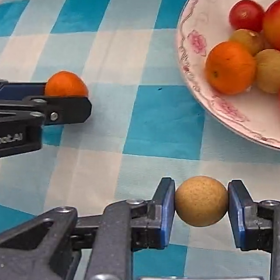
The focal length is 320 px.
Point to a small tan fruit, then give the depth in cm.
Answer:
[200,201], 12.3 cm

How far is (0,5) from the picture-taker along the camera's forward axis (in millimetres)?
364

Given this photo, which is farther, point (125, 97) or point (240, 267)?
point (125, 97)

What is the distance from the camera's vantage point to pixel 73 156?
0.804 feet

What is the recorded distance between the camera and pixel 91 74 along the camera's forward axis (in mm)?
270

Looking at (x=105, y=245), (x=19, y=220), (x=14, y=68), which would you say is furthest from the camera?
(x=14, y=68)

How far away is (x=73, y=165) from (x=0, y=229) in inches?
3.34

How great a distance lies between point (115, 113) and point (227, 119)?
9.7cm

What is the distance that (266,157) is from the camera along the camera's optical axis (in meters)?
0.20

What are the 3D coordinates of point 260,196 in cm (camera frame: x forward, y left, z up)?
(18.8, -7.2, -3.6)

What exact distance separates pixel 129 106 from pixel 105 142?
1.27 inches

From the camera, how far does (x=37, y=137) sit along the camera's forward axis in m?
0.16

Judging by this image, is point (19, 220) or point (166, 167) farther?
point (19, 220)

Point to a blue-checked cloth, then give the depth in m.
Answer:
(127, 158), 0.230 m

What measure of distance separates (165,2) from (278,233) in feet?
0.83

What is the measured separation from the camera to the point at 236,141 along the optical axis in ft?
0.68

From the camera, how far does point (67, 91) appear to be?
0.22 meters

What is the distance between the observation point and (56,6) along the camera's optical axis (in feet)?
1.06

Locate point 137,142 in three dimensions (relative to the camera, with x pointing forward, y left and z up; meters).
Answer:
(0.232, 0.002, -0.002)
